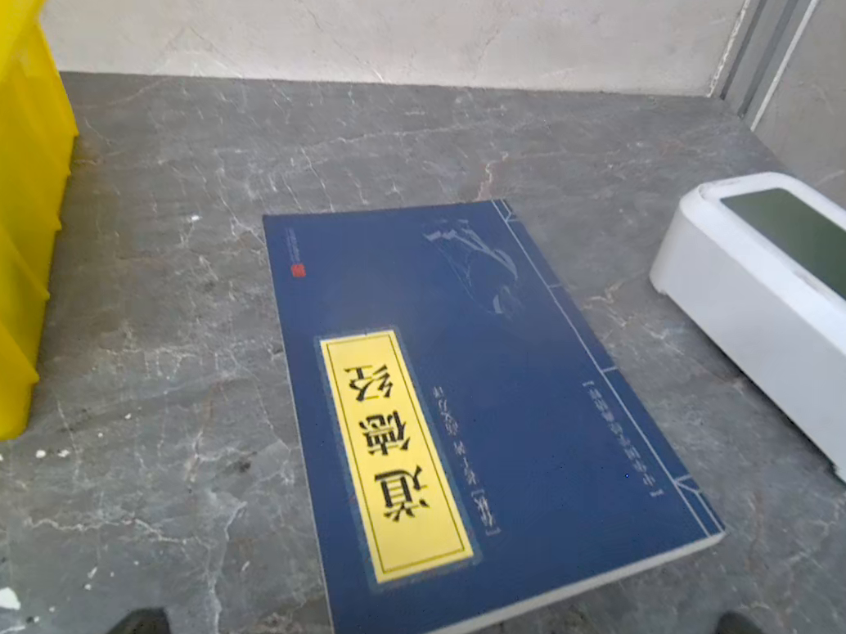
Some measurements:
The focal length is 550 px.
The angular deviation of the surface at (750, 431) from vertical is 90°.
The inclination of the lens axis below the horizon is 45°.
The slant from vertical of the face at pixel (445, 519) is 85°.
